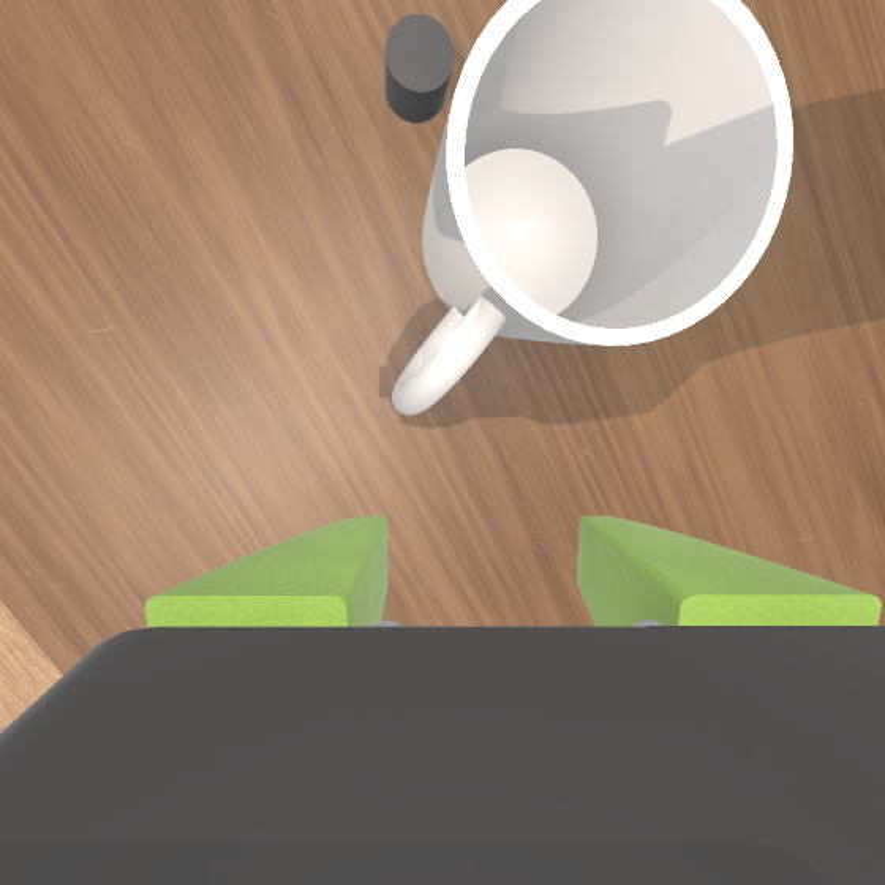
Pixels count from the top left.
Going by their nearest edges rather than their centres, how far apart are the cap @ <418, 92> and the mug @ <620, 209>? 1.7 centimetres.
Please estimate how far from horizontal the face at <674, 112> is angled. 89°.
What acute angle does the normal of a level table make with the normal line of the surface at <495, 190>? 0°.
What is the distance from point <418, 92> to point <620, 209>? 8.4 centimetres.
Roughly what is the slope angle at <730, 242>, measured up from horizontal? 90°.
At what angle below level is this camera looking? 77°.
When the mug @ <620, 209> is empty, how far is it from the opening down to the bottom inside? 9.7 centimetres.
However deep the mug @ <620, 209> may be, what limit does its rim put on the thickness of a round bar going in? 7.5 centimetres.
